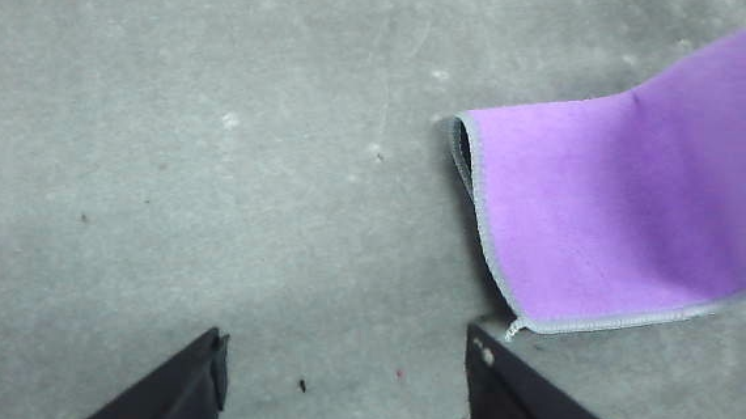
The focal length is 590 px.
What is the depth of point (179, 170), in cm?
29.4
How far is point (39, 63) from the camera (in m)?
0.308
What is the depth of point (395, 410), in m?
0.260
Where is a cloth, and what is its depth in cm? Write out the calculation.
Location: (610, 198)
Edge pixels: (601, 97), (665, 319)
Apparent size = √((665 − 601)² + (319 − 97)²) = 231 px
Actual size ≈ 12.5 cm
Distance = focal length × actual size / apparent size = 590 × 12.5 / 231 = 31.9 cm
